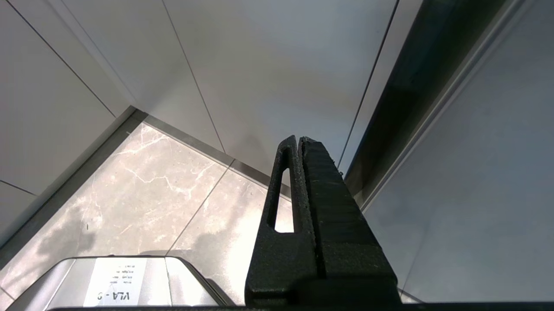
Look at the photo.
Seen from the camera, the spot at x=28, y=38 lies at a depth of 585 mm.
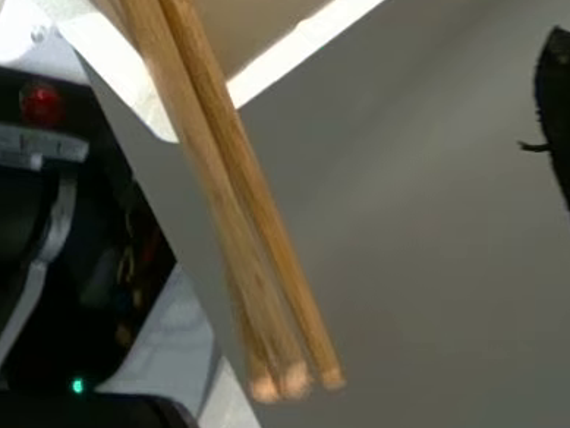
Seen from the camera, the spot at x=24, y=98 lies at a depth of 622 mm.
